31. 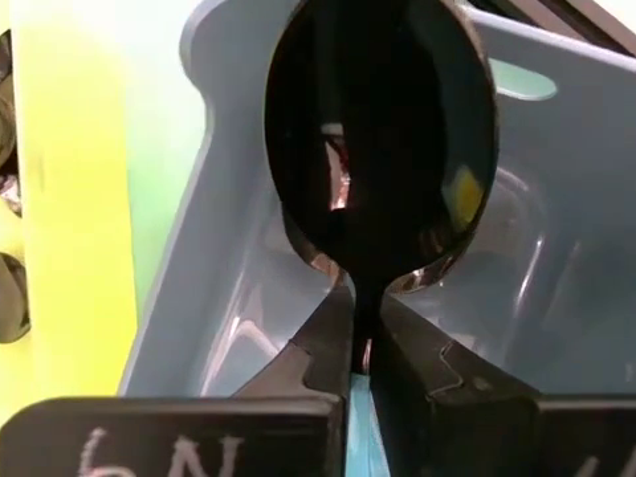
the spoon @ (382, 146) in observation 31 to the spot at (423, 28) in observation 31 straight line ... 2.3 centimetres
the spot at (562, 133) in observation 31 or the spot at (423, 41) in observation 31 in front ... the spot at (423, 41) in observation 31
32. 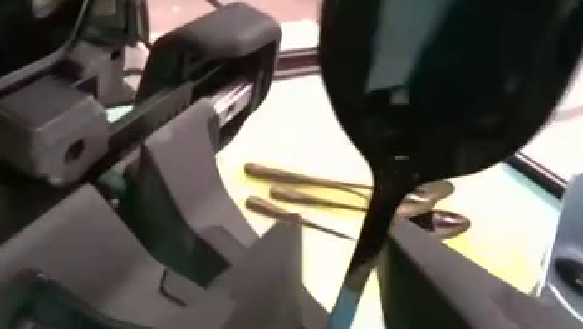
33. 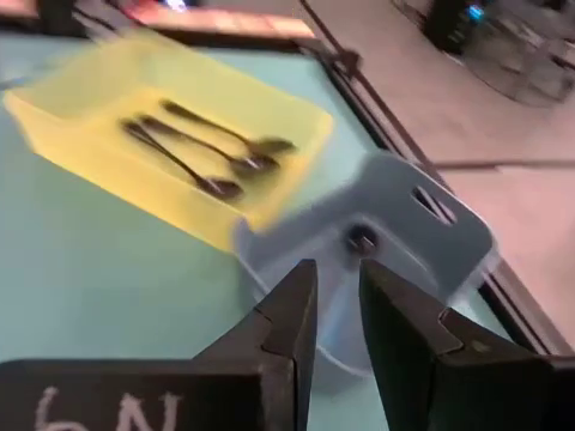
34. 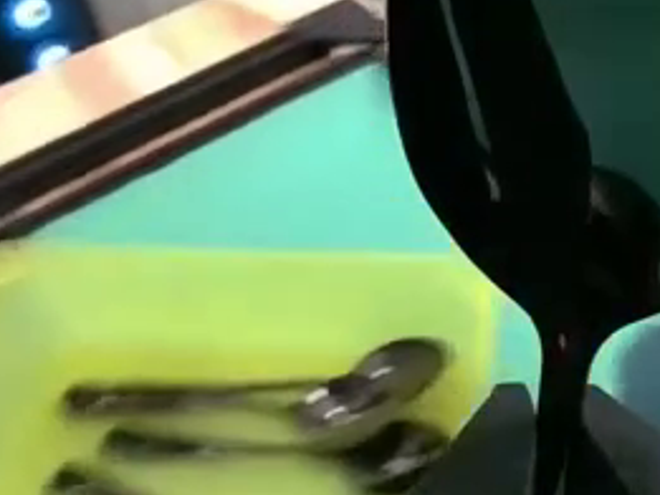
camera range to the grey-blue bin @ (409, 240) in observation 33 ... 38.9 centimetres
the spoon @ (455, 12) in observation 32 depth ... 7.2 centimetres
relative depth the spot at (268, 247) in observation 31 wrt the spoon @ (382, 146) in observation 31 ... 9.0 centimetres
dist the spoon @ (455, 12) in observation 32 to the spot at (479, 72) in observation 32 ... 0.9 centimetres
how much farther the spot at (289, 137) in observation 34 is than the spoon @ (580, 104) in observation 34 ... 46.1 centimetres
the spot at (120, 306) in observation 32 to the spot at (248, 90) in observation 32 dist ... 10.0 centimetres
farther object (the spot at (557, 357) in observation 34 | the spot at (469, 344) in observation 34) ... the spot at (469, 344) in observation 34
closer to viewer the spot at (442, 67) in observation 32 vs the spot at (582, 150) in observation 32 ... the spot at (442, 67) in observation 32
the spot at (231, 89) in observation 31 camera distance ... 12.4 centimetres
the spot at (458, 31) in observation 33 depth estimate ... 299.1 centimetres
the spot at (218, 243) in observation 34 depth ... 48.8 centimetres
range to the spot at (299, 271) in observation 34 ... 39.3 centimetres
